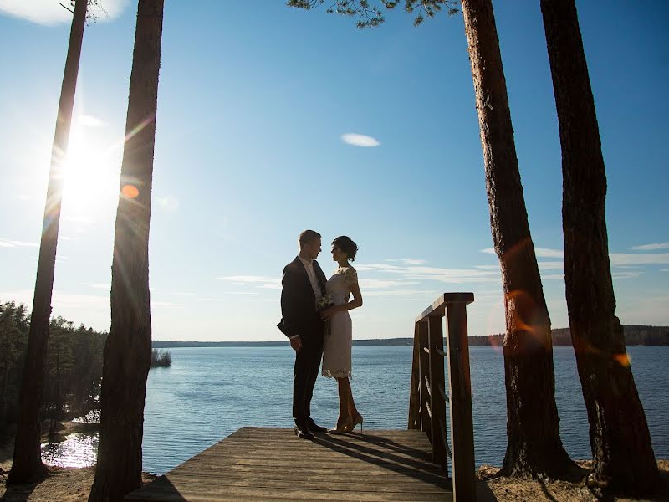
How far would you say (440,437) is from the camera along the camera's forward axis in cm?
388

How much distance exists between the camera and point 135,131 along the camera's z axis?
4.11 meters

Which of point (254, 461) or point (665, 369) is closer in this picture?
point (254, 461)

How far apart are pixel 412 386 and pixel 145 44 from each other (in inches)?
177

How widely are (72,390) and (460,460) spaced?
53.6 metres

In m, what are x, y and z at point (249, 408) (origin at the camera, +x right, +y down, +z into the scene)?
(-6.37, 11.81, 36.76)

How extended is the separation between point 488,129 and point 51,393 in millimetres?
43224

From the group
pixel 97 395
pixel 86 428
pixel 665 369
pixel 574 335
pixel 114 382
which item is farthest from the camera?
pixel 665 369

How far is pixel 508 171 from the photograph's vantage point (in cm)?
548

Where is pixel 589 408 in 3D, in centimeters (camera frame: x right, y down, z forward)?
(227, 140, 446)

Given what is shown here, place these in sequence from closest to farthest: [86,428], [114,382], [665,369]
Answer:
[114,382], [86,428], [665,369]

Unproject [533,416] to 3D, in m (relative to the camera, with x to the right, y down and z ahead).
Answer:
(2.02, 1.68, 5.08)

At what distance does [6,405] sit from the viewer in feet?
110

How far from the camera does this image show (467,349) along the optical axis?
2583 mm

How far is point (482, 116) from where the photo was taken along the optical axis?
225 inches

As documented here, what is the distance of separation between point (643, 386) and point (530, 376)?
50.0 m

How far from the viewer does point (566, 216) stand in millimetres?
4576

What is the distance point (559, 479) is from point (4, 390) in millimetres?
38395

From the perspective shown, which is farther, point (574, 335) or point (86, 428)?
point (86, 428)

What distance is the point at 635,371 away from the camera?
207ft

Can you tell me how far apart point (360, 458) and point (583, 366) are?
213 cm

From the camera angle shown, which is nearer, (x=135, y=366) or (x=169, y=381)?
(x=135, y=366)

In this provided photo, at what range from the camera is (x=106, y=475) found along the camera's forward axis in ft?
11.7
